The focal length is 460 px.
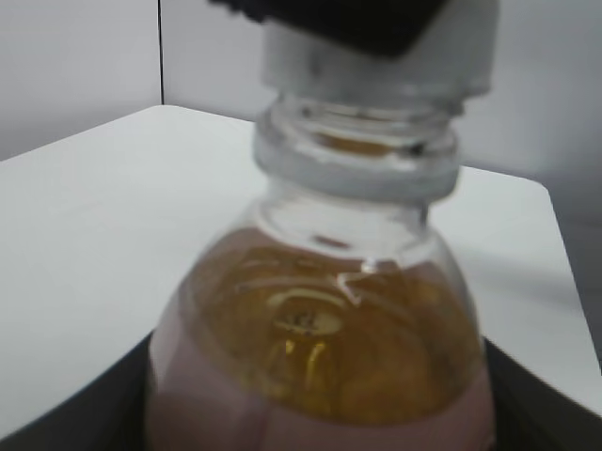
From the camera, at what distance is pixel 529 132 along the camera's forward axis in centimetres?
60.1

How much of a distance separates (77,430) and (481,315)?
33.4 centimetres

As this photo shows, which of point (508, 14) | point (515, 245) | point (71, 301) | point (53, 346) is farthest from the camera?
point (508, 14)

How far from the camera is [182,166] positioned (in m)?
0.527

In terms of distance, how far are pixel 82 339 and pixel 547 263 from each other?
391 mm

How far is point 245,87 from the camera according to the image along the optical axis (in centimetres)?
70.2

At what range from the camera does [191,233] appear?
16.02 inches

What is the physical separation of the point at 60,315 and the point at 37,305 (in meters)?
0.020

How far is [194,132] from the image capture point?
24.64 inches

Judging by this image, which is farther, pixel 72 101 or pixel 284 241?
pixel 72 101

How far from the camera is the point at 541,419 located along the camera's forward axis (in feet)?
0.257

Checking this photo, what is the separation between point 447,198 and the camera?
0.523 meters

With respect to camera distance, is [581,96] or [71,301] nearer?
[71,301]

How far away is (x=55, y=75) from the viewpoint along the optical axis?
0.579 m

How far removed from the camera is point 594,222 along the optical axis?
2.022 ft

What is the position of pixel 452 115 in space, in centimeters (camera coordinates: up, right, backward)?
(12.7, 20.3, -62.2)

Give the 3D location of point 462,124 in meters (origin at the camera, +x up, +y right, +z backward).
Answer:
(0.115, 0.216, -0.622)

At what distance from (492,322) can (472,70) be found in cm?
36.0

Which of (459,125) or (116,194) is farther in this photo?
(459,125)

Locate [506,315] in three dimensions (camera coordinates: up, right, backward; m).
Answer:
(-0.080, 0.157, -0.356)

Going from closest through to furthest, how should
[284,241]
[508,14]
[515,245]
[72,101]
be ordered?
[284,241]
[515,245]
[508,14]
[72,101]

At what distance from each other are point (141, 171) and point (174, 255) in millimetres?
167

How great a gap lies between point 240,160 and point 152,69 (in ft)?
0.873
